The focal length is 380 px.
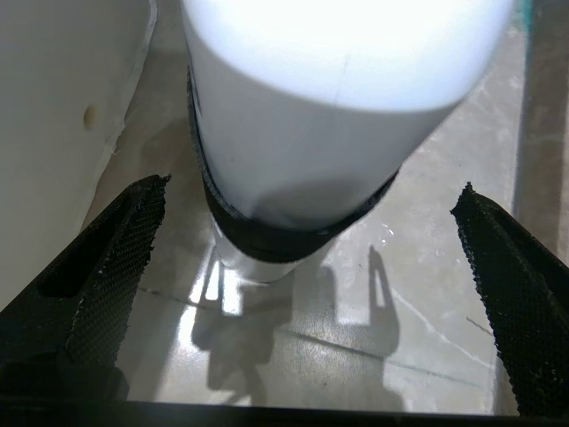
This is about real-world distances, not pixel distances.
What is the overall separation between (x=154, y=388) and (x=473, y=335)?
221 millimetres

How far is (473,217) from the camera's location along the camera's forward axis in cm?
10.9

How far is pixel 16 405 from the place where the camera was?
0.051 m

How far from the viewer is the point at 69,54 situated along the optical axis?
217 millimetres

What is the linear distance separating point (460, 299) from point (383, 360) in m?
0.074

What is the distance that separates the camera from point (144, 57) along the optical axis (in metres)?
0.301

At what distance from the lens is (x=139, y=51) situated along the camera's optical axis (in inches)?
11.70

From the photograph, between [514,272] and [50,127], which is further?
[50,127]

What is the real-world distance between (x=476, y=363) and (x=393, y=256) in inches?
3.54

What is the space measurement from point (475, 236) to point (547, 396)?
0.142 ft

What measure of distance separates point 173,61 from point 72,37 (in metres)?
0.097

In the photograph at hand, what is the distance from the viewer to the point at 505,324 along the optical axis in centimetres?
9.0

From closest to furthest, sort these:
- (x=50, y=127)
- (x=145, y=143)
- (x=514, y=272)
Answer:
(x=514, y=272) < (x=50, y=127) < (x=145, y=143)

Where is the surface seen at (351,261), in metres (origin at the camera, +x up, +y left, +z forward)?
(-0.035, -0.049, 0.279)

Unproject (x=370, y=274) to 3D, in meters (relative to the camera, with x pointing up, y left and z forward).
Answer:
(-0.044, -0.061, 0.277)

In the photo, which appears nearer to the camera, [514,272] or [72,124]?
[514,272]

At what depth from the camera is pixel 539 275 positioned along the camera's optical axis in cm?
8.4

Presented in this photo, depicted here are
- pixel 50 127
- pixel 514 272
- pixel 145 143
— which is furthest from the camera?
pixel 145 143

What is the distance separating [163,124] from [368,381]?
0.238 meters

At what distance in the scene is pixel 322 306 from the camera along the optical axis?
26.7cm

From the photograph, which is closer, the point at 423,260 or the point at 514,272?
the point at 514,272

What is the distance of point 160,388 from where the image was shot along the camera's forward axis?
0.808 ft

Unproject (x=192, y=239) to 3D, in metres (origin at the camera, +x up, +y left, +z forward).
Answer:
(-0.019, 0.068, 0.274)
